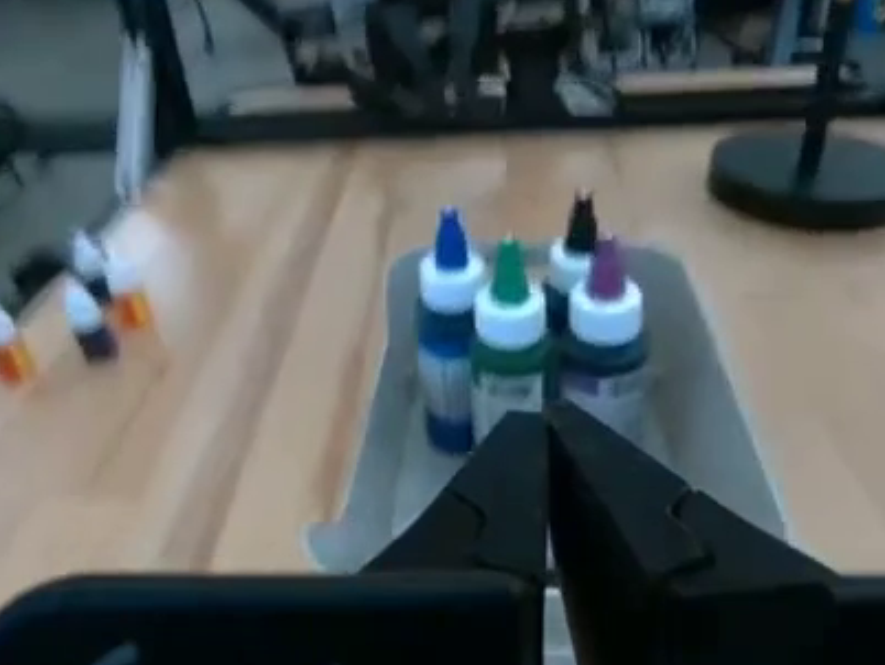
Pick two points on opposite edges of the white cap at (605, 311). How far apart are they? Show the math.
Actual size ≈ 2.7 cm
Edges: (569, 311), (641, 311)
Apparent size = 641 - 569 = 72 px
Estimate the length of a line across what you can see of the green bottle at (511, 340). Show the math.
Actual size ≈ 2.8 cm
Edges: (476, 340), (549, 340)
Apparent size = 549 - 476 = 73 px
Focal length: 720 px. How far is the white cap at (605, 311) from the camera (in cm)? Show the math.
Depth = focal length × actual size / apparent size = 720 × 2.7 / 72 = 27.0 cm
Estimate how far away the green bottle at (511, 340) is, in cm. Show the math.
Depth = focal length × actual size / apparent size = 720 × 2.8 / 73 = 27.6 cm
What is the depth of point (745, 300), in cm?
44.1
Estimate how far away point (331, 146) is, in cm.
70.9
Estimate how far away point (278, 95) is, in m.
0.79
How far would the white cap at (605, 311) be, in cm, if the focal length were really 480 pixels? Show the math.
Depth = focal length × actual size / apparent size = 480 × 2.7 / 72 = 18.0 cm
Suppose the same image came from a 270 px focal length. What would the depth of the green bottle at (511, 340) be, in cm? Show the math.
Depth = focal length × actual size / apparent size = 270 × 2.8 / 73 = 10.4 cm
